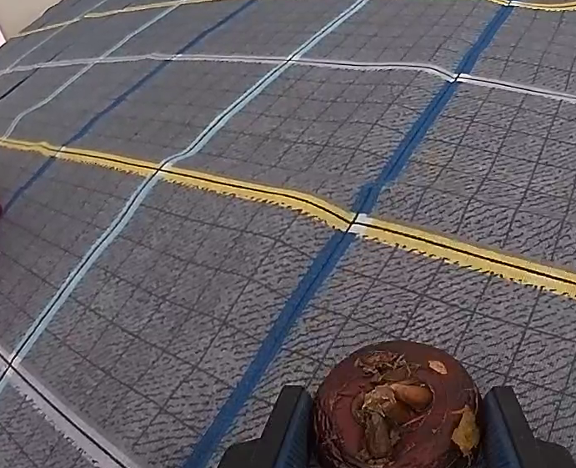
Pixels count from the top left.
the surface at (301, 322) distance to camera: 15.7 cm.
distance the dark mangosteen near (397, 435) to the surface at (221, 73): 25.4 cm.
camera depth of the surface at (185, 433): 14.0 cm.
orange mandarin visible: No.
